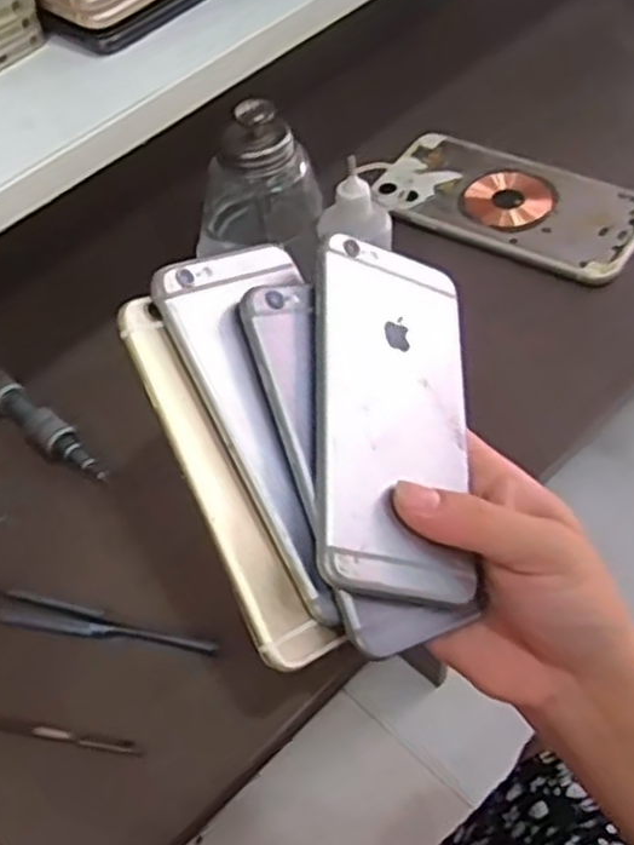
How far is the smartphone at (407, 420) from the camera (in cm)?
30.6
